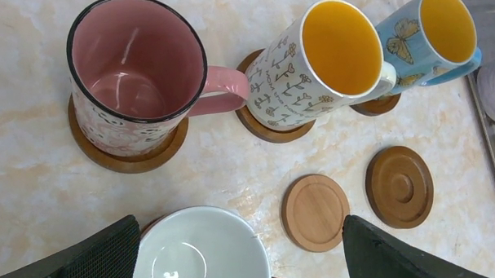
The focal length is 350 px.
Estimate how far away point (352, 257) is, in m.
0.14
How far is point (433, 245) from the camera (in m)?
0.48
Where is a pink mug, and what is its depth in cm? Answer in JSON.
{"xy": [142, 73], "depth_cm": 32.6}
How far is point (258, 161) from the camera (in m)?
0.39
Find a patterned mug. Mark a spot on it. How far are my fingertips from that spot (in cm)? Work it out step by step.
Where the fingertips would meet: pixel (240, 225), depth: about 14.9 cm
Patterned mug: pixel (334, 56), depth: about 33.2 cm
Forward = object depth - fingertip depth = 33.2 - 14.9 = 18.3 cm
Right of the fingertips: about 8.9 cm
Down from the fingertips: about -13.5 cm
Straight-line distance = sqrt(forward^2 + right^2 + down^2) = sqrt(18.3^2 + 8.9^2 + (-13.5)^2) = 24.4 cm
